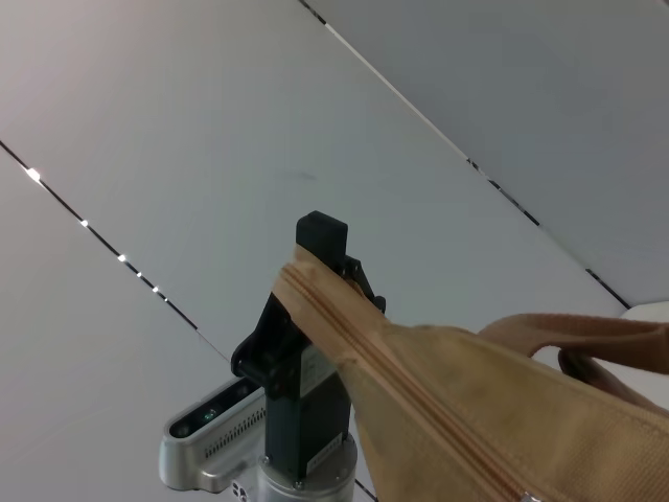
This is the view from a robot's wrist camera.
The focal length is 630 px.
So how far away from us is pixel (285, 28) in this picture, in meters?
About 0.810 m.

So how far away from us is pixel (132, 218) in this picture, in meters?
About 0.765 m.

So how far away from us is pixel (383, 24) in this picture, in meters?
About 0.733 m.

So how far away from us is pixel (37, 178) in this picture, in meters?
About 0.756 m.

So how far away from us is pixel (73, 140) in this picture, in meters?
About 0.766 m.

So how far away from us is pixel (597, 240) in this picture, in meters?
About 0.753 m.

